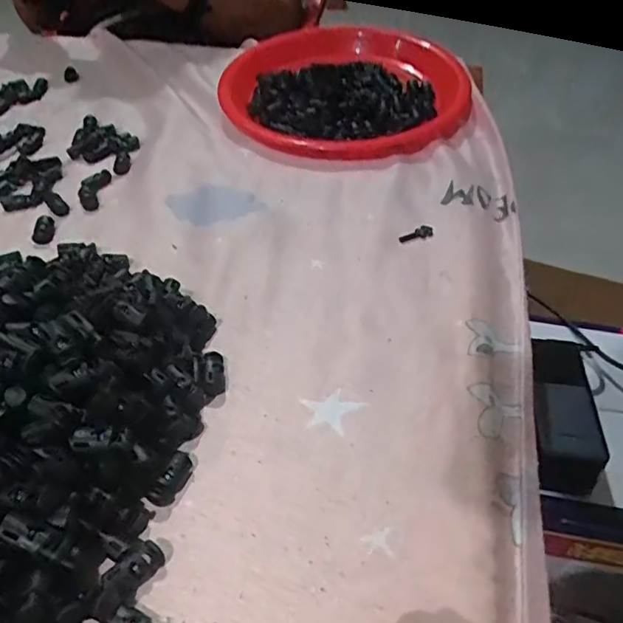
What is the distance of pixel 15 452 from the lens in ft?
0.855

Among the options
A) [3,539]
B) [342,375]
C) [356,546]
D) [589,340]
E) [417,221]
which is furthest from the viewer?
[589,340]

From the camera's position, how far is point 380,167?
21.27 inches

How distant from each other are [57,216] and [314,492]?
1.095 feet

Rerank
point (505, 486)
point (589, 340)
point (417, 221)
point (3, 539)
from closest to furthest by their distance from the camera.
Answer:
point (3, 539), point (505, 486), point (417, 221), point (589, 340)

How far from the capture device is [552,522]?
475mm

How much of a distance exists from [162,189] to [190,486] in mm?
303

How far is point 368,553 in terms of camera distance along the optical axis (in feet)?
0.880

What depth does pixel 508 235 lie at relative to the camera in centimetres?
48.1

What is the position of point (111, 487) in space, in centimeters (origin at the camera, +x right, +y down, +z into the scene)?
(-9.6, 8.4, 27.7)

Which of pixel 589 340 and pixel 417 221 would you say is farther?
pixel 589 340

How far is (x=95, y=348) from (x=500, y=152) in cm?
42.1

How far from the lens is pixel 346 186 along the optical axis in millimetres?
513

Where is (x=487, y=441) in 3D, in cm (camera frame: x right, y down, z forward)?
(9.6, 7.1, 31.7)

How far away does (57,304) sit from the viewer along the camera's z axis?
0.336 metres

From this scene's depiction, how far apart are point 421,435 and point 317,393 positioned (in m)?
0.064

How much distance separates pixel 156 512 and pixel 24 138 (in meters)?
0.451

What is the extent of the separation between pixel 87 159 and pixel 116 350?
314 mm

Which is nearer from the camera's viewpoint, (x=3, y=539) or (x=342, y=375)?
(x=3, y=539)

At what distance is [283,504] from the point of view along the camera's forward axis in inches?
11.45

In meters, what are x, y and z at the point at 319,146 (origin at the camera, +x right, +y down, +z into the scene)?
(0.007, -0.159, 0.558)

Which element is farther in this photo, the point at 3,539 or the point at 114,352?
the point at 114,352

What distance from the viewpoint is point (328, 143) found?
0.551m
